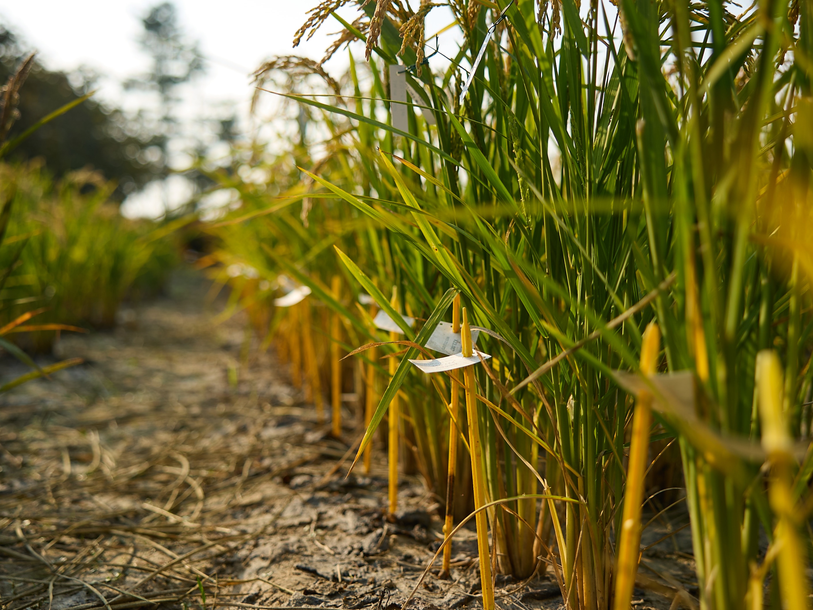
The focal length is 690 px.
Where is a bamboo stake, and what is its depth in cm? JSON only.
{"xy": [450, 462], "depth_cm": 98.2}
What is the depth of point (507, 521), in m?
1.04
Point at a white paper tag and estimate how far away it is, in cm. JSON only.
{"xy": [449, 362], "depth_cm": 84.9}
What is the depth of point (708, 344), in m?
0.60
